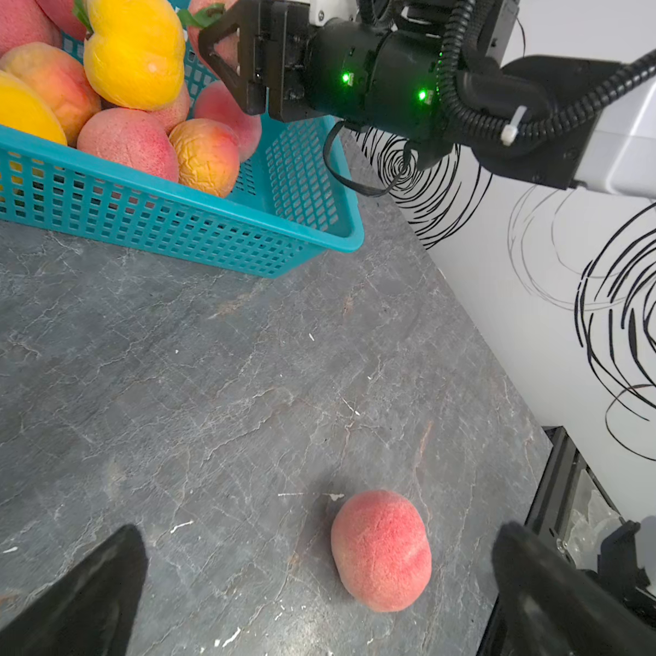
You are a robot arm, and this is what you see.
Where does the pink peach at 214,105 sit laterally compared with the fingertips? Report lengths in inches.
4.2 left
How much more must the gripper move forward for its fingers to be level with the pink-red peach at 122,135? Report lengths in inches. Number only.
9.6
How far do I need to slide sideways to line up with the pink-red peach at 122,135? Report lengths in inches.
5.8 left
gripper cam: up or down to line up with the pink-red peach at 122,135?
up
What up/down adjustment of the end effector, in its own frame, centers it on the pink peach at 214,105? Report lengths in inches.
4.4 up
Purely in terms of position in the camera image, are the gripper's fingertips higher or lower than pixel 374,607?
higher
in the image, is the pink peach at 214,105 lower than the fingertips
no
